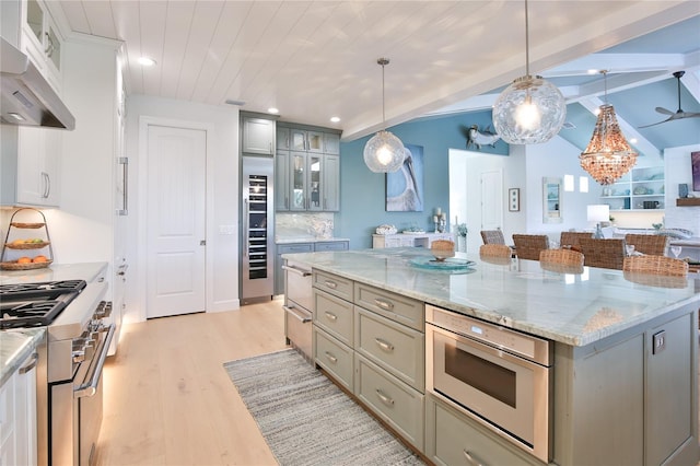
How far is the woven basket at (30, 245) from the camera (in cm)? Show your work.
Edges: (5, 245), (49, 245)
True size ≈ 29.8 cm
Size in the image = 49 − 5 = 44 px
Focal length ≈ 360 px
Distance = focal length × true size / size in the image = 360 × 29.8 / 44 = 243.8 cm
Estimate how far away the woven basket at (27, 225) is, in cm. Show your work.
Edges: (9, 224), (45, 225)
True size ≈ 24.4 cm
Size in the image = √((45 − 9)² + (225 − 224)²) = 36 px
Distance = focal length × true size / size in the image = 360 × 24.4 / 36 = 244.0 cm
